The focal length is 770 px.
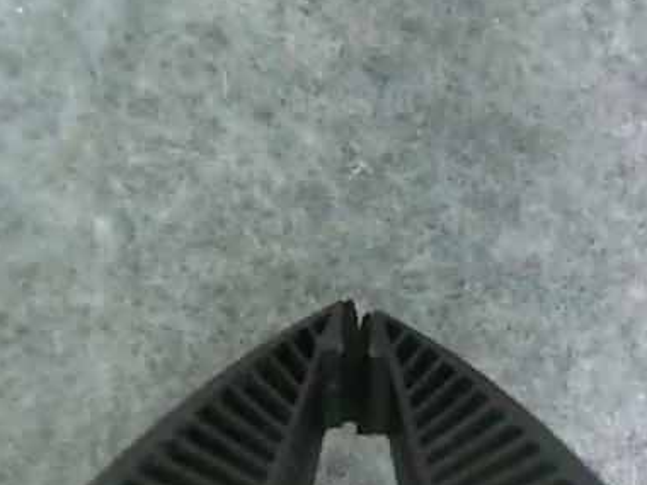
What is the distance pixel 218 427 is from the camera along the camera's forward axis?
4.12 inches

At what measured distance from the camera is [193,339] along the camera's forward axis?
0.137 m

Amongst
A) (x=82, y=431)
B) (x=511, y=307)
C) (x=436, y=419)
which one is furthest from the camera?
(x=511, y=307)

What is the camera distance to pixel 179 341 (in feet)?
0.448

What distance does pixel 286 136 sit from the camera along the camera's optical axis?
145 mm

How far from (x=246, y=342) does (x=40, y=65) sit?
0.195 feet

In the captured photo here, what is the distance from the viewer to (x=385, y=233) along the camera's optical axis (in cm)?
14.8

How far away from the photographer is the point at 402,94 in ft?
0.497

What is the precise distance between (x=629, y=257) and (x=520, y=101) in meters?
0.040

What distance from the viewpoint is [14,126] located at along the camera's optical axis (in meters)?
0.135

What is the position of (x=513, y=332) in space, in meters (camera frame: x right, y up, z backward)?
(0.038, -0.018, -0.153)

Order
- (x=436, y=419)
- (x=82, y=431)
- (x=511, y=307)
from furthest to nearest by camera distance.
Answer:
(x=511, y=307), (x=82, y=431), (x=436, y=419)

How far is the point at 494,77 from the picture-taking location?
0.157m

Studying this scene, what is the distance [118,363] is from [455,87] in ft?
0.269

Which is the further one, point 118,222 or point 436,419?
point 118,222

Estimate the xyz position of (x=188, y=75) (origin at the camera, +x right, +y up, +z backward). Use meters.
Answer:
(-0.024, 0.030, -0.142)

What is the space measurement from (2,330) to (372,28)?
3.37 inches

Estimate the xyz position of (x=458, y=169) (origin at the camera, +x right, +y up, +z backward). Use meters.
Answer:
(0.027, 0.015, -0.153)

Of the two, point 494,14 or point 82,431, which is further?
point 494,14

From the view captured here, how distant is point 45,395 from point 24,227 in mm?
28

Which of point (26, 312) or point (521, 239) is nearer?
point (26, 312)

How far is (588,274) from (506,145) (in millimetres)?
32

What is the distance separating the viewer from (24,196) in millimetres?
134
